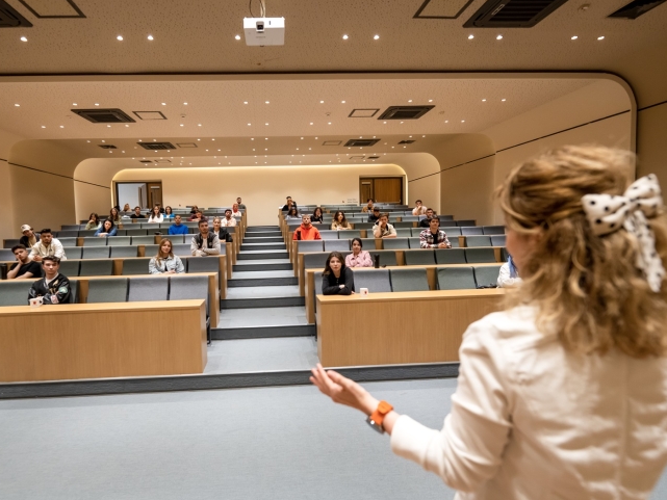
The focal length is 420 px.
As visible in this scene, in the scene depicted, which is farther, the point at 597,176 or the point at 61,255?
the point at 61,255

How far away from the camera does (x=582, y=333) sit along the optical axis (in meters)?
0.71

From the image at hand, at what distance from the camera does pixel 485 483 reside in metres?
0.88

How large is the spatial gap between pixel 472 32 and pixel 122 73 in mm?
5272

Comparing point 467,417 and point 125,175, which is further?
point 125,175

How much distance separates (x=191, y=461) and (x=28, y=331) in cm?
197

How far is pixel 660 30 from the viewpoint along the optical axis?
610 centimetres

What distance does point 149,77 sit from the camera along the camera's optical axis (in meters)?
6.47

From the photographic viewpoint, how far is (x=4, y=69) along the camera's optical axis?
19.3 ft

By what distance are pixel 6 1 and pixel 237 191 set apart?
51.7 ft

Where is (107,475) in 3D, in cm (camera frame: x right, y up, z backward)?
(-131, -131, -229)

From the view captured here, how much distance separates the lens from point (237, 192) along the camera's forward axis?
65.1 ft

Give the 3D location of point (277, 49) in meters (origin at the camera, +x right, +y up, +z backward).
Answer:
(-0.83, 2.89, -5.95)

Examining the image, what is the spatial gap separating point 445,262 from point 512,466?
5.68 meters

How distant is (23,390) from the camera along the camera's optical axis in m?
3.22

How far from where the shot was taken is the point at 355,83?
7.29 meters

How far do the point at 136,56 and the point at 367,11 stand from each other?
3380 mm

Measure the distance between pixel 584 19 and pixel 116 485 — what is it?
6.93 metres

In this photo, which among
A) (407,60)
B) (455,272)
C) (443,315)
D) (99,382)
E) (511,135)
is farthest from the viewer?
(511,135)

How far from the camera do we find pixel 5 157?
31.2ft

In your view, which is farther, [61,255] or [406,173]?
[406,173]

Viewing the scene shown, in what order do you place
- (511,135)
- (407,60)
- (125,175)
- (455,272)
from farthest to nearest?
(125,175) → (511,135) → (407,60) → (455,272)

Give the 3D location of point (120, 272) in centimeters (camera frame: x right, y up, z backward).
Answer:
(-304, -32, -562)
